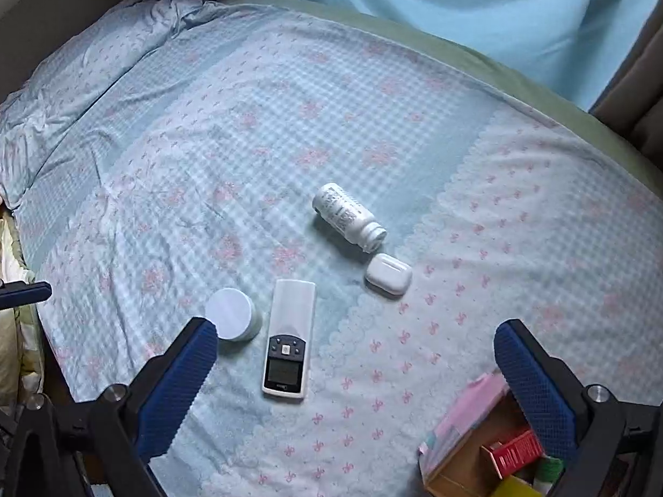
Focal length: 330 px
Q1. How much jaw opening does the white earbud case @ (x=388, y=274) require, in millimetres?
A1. 60 millimetres.

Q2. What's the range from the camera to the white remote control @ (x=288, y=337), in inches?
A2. 15.7 inches.

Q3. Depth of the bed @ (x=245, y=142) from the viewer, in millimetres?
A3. 553 millimetres.

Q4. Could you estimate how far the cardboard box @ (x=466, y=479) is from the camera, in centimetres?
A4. 30.2 centimetres.

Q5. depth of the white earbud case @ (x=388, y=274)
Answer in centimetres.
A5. 42.1 centimetres.

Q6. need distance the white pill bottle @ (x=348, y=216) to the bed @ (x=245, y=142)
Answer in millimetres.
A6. 261 millimetres.

